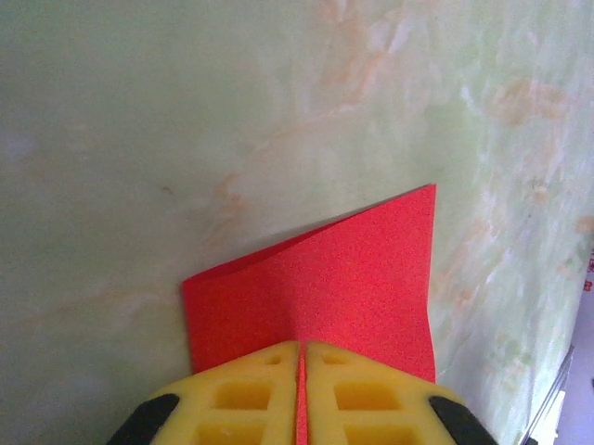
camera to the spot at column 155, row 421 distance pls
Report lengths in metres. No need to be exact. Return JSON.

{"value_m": 0.06}

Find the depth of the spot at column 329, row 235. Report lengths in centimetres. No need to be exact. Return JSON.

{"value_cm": 9}

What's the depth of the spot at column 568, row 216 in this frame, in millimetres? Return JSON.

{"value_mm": 321}

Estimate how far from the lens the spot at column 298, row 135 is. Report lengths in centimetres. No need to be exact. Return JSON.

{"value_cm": 8}

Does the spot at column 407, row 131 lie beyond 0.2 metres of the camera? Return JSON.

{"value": false}

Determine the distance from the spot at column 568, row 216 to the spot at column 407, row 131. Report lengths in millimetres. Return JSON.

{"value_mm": 295}

